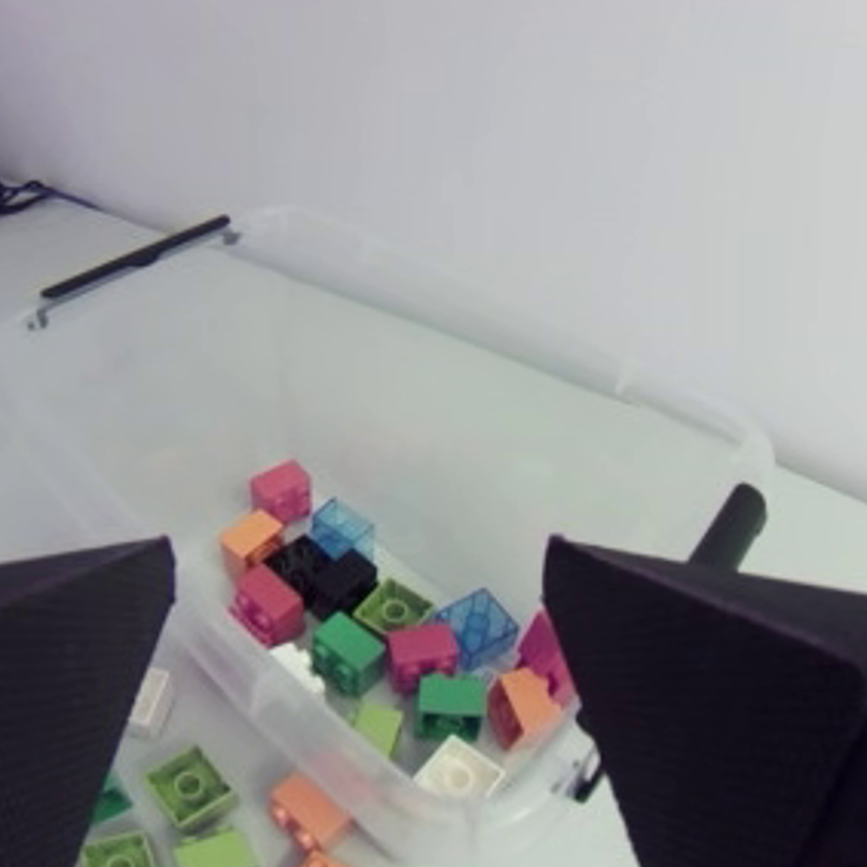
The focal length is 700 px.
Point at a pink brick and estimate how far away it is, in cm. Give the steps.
Pixel: (268, 611)
Endpoints: (239, 578), (298, 636)
Span in pixels = √((298 − 239)² + (636 − 578)²) = 83 px
True span ≈ 4.3 cm
Distance = focal length × true span ÷ span in pixels = 700 × 4.3 ÷ 83 = 36.3 cm
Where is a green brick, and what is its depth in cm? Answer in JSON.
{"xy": [215, 859], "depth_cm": 23.1}
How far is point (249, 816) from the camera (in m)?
0.27
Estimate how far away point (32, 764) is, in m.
0.06
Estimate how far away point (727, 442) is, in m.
0.23
